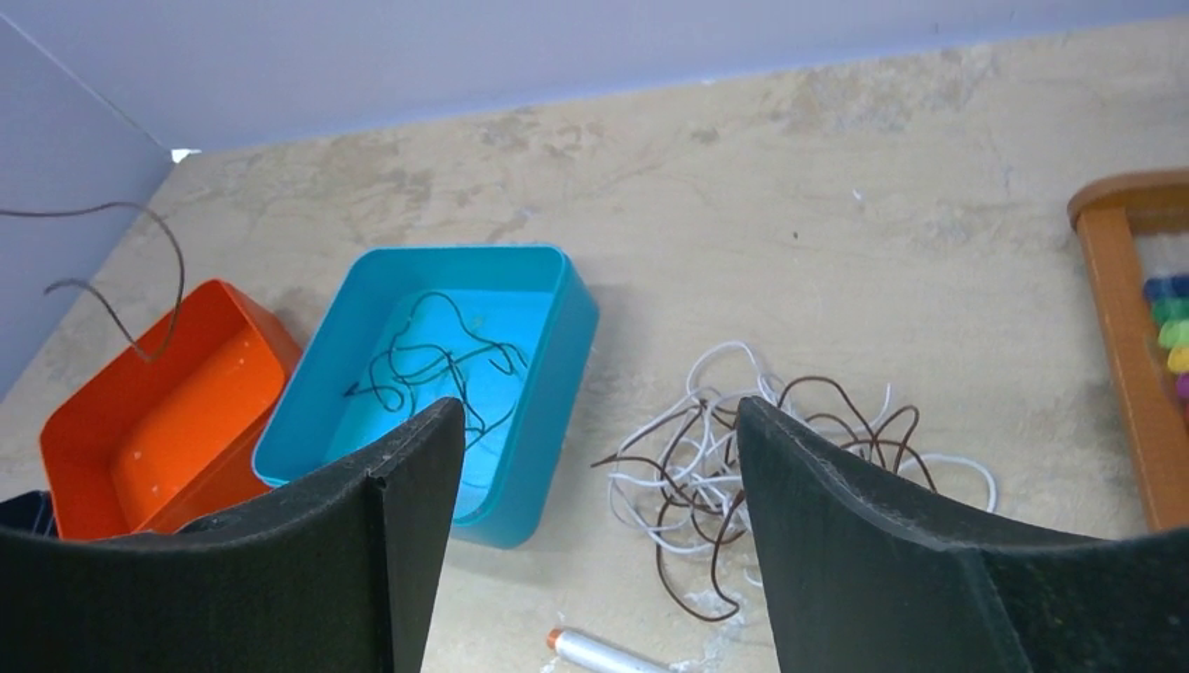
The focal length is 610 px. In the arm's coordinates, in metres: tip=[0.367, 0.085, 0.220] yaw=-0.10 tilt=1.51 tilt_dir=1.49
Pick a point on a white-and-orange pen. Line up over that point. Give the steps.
White-and-orange pen: at (571, 645)
Going straight down, the gripper lands at: (737, 594)
Offset right in the picture ≈ -0.087 m
Offset up in the picture ≈ -0.020 m
Picture right, in the arm's axes = (cos(yaw), sin(yaw)) = (cos(-0.10), sin(-0.10)) = (0.995, -0.100)
Picture up, in the arm's axes = (-sin(yaw), cos(yaw)) = (0.100, 0.995)
Move = offset right × picture right + offset up × picture up = -0.087 × (0.995, -0.100) + (-0.020) × (0.100, 0.995) = (-0.089, -0.011) m
Goal = tip + move = (0.367, 0.085) + (-0.089, -0.011) = (0.278, 0.074) m
Length of the move = √((-0.089)² + (-0.011)²) = 0.090 m
Already lined up (within 0.02 m)? 0.090 ≥ 0.02, so no
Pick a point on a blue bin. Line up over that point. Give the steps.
Blue bin: at (414, 314)
Going straight down, the gripper lands at: (737, 594)
Offset right in the picture ≈ -0.226 m
Offset up in the picture ≈ 0.227 m
Picture right, in the arm's axes = (cos(yaw), sin(yaw)) = (cos(-0.10), sin(-0.10)) = (0.995, -0.100)
Picture up, in the arm's axes = (-sin(yaw), cos(yaw)) = (0.100, 0.995)
Move = offset right × picture right + offset up × picture up = -0.226 × (0.995, -0.100) + 0.227 × (0.100, 0.995) = (-0.202, 0.248) m
Goal = tip + move = (0.367, 0.085) + (-0.202, 0.248) = (0.165, 0.333) m
Length of the move = √((-0.202)² + 0.248²) = 0.320 m
Already lined up (within 0.02 m)? 0.320 ≥ 0.02, so no
